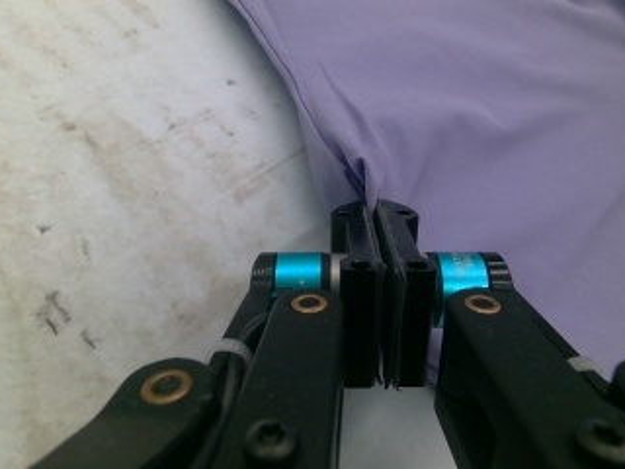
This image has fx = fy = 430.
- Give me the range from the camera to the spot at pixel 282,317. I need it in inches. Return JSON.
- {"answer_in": 2.6}
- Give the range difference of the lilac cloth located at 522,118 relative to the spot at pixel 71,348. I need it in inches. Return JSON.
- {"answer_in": 2.6}
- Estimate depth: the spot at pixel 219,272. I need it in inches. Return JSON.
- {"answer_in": 4.1}
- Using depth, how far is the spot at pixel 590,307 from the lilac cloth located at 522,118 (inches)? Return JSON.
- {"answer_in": 3.1}
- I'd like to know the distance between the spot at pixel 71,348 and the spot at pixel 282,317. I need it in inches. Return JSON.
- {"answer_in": 2.0}
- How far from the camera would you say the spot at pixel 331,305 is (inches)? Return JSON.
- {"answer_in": 2.8}
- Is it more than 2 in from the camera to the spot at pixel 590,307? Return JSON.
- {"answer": true}
